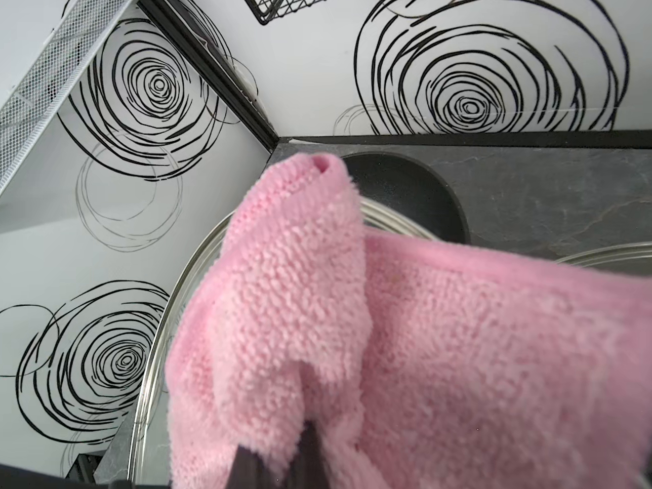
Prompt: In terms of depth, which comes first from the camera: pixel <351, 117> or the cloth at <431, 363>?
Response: cloth at <431, 363>

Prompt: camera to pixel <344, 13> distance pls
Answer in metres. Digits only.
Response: 0.461

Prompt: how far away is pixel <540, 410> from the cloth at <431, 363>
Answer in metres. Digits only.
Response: 0.023

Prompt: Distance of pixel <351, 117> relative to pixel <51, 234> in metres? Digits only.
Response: 0.546

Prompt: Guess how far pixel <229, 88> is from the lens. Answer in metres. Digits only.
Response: 0.677

